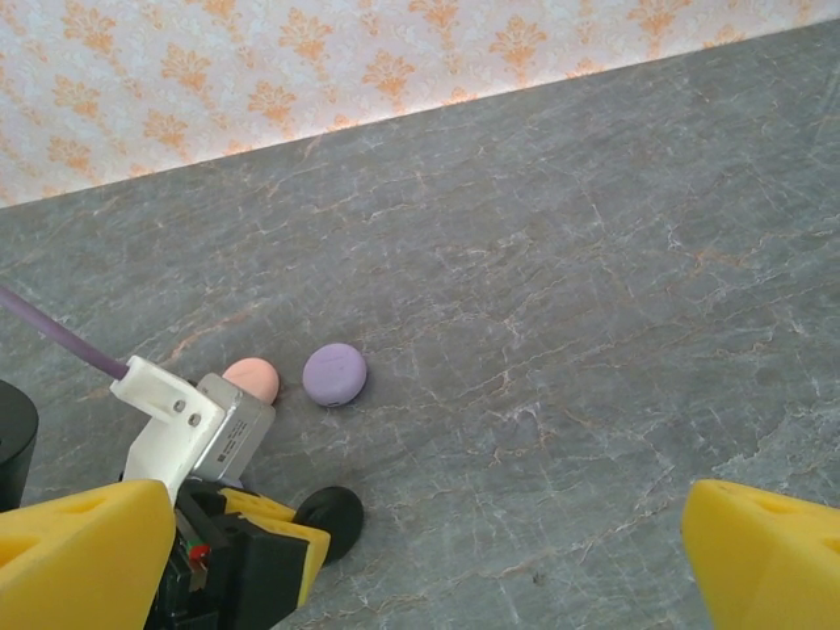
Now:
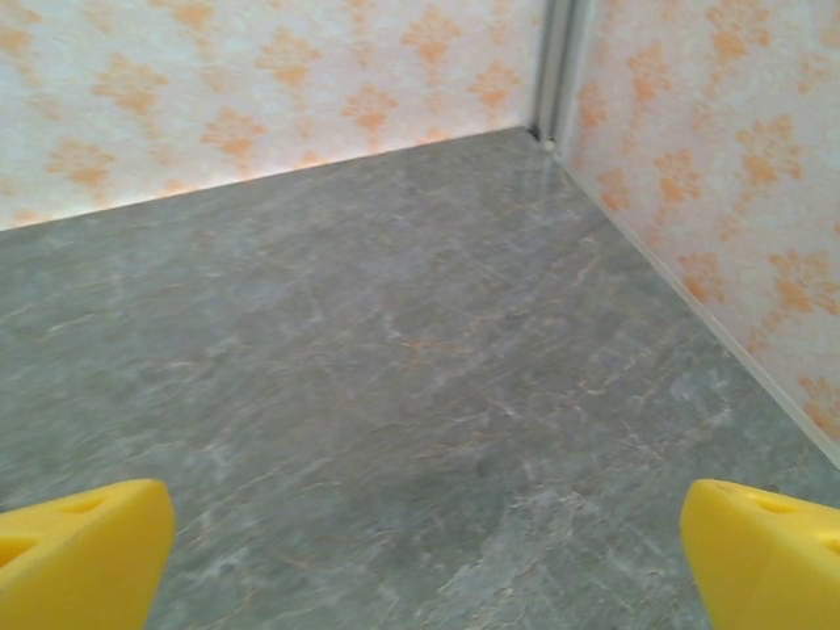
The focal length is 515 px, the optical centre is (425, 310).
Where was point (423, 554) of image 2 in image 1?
[698, 437]
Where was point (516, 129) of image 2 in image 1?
[834, 22]
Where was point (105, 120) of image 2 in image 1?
[413, 33]
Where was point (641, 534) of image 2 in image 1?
out of view
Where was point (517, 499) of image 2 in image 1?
[800, 410]
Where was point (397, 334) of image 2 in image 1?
[678, 243]
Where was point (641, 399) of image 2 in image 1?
out of view
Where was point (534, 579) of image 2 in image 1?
[813, 481]
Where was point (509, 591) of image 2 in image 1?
[785, 484]
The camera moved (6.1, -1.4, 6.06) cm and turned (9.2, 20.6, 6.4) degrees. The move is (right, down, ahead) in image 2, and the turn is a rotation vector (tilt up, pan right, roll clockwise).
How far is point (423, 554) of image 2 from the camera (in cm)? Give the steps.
In image 1: (698, 437)
Lens distortion: small
Without the rotation = (698, 437) rotated by (-9.2, -20.6, -6.4) degrees = (514, 489)
Parallax in x = 514 - 423 = 91 px
Pixels from centre = 514 - 425 = 89 px
Depth = (focal length * move right - pixels from centre * move ahead) / parallax = (515 * 6.1 - 89 * 6.06) / 91 = (3141.5 - 539.34) / 91 = 2602.16 / 91 = 28.6 cm
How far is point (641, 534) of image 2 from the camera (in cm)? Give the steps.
In image 1: out of view, so can't triangulate
Estimated depth ≈ 28.0 cm
